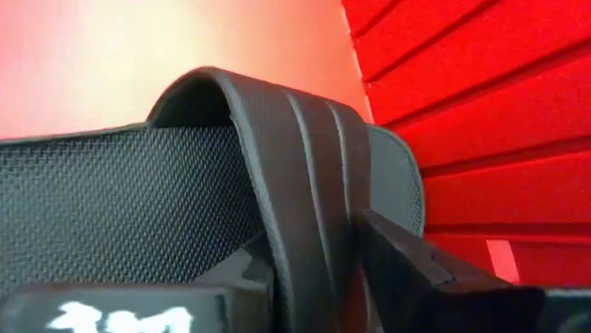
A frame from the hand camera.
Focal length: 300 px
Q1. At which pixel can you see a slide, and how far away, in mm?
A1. [296, 187], 79 mm

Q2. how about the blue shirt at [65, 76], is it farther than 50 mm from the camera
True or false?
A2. not found

